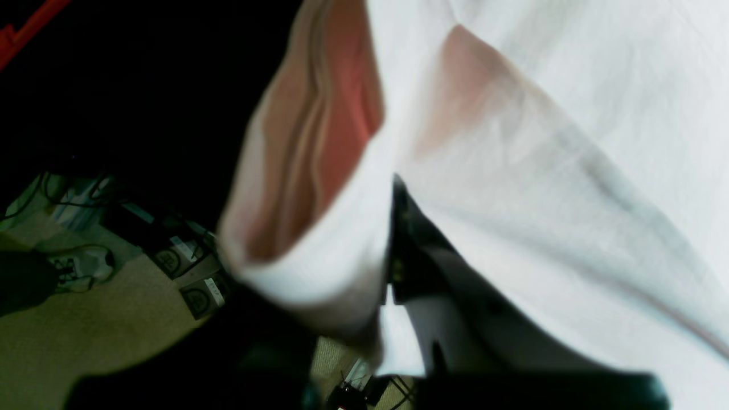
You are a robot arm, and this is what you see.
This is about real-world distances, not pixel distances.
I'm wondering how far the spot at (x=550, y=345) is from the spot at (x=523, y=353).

6 mm

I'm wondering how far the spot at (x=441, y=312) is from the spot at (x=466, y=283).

10 mm

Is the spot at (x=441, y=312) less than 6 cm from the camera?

no

